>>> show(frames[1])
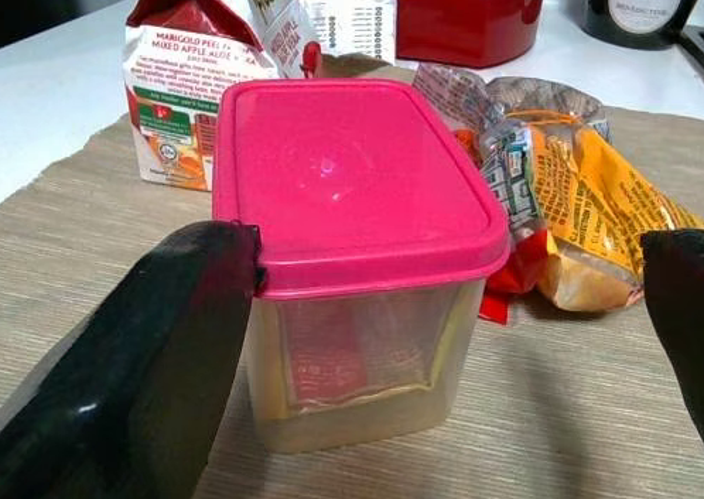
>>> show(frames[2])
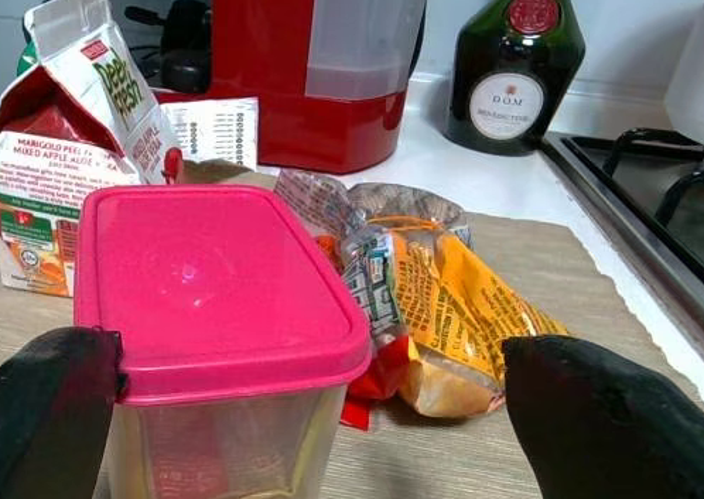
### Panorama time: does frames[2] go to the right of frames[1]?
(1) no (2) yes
(2)

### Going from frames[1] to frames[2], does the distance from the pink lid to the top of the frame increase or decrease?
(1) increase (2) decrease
(1)

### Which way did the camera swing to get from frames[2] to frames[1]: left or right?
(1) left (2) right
(1)

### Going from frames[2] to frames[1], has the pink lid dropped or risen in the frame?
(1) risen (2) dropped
(1)

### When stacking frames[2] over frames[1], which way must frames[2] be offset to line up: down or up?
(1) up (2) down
(1)

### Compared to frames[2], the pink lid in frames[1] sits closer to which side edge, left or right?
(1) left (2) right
(2)

